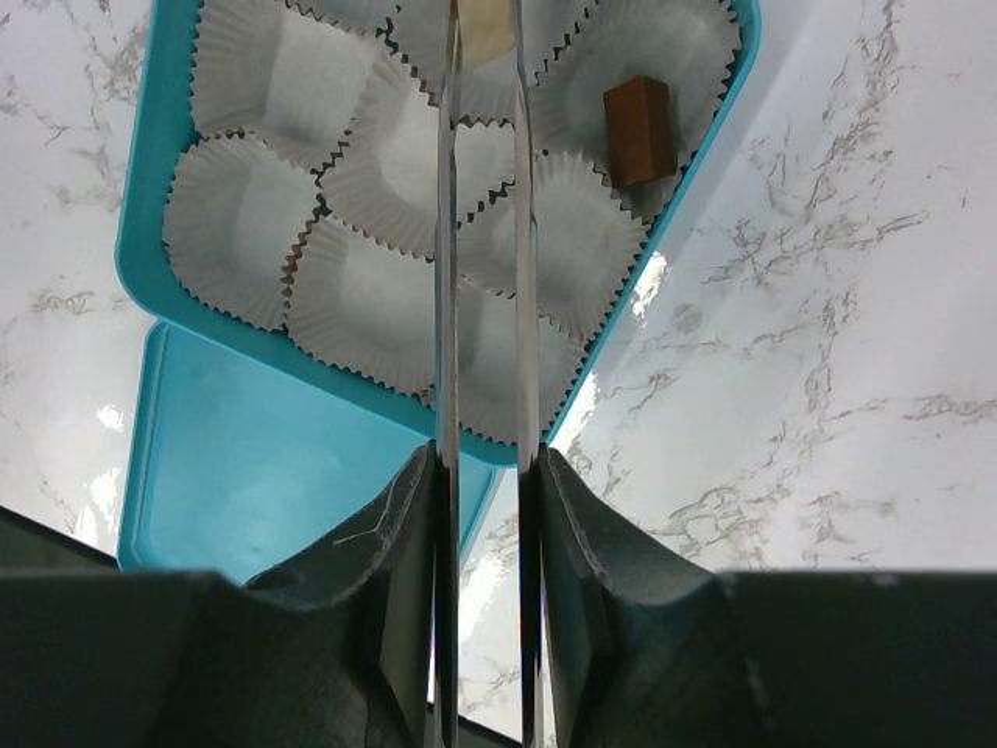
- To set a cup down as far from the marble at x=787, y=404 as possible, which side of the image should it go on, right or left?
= left
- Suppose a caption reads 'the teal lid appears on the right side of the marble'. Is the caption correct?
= no
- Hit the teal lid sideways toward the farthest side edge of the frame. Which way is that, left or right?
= right
